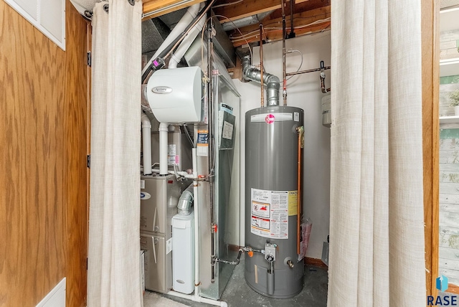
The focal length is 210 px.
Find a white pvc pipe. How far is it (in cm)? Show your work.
Position in the image: (196, 226)
Endpoints: (194, 148), (197, 296)
Size in pixels = sqrt((197 - 194)^2 + (296 - 148)^2) = 148 px
Real size: about 112.6 cm
Distance = focal length * real size / size in pixels = 210 * 112.6 / 148 = 159.8 cm
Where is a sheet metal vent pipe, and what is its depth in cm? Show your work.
Position in the image: (267, 81)
Endpoints: (242, 58), (278, 105)
Size in pixels = sqrt((278 - 242)^2 + (105 - 58)^2) = 59 px
Real size: about 53.1 cm
Distance = focal length * real size / size in pixels = 210 * 53.1 / 59 = 189.0 cm
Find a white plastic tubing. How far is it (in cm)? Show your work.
Position in the image: (176, 31)
Endpoints: (142, 74), (199, 3)
Size in pixels = sqrt((199 - 142)^2 + (74 - 3)^2) = 91 px
Real size: about 63.0 cm
Distance = focal length * real size / size in pixels = 210 * 63.0 / 91 = 145.4 cm
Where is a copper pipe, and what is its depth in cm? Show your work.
Position in the image: (299, 191)
Endpoints: (297, 252), (302, 126)
Size in pixels = sqrt((302 - 297)^2 + (252 - 126)^2) = 126 px
Real size: about 97.9 cm
Distance = focal length * real size / size in pixels = 210 * 97.9 / 126 = 163.2 cm
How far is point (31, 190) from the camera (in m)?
0.948
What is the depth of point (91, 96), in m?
1.275
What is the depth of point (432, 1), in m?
0.890
